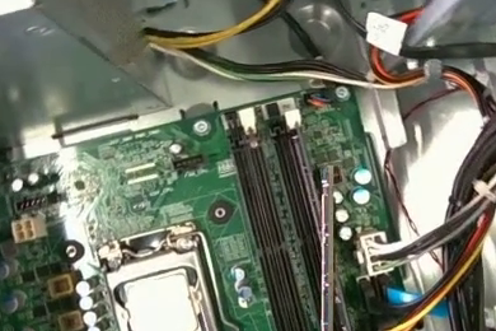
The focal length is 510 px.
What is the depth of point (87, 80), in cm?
17.6
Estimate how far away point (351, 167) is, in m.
0.254
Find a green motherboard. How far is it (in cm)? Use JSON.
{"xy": [103, 287], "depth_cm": 24.5}
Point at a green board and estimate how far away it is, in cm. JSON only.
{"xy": [117, 187], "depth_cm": 25.0}
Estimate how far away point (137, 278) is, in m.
0.244
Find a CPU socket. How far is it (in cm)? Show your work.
Pixel: (165, 308)
Edge pixels: (114, 310), (213, 295)
Size in pixels = sqrt((213 - 114)**2 + (310 - 295)**2) = 100 px
True size ~ 4.8 cm
Distance from the camera = focal length * true size / size in pixels = 510 * 4.8 / 100 = 24.5 cm
